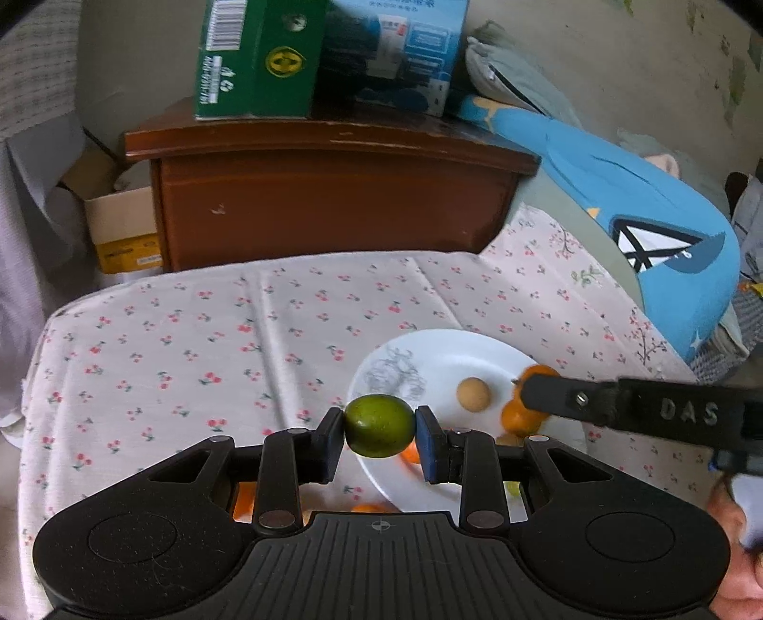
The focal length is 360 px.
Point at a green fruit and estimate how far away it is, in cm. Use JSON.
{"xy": [379, 426], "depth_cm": 14.4}
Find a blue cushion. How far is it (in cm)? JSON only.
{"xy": [658, 229], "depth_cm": 27.1}
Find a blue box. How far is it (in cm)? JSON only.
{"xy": [401, 53], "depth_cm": 44.1}
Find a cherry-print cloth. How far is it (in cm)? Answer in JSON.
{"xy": [201, 344], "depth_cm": 28.4}
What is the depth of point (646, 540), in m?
0.043
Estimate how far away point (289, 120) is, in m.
0.282
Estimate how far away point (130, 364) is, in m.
0.250
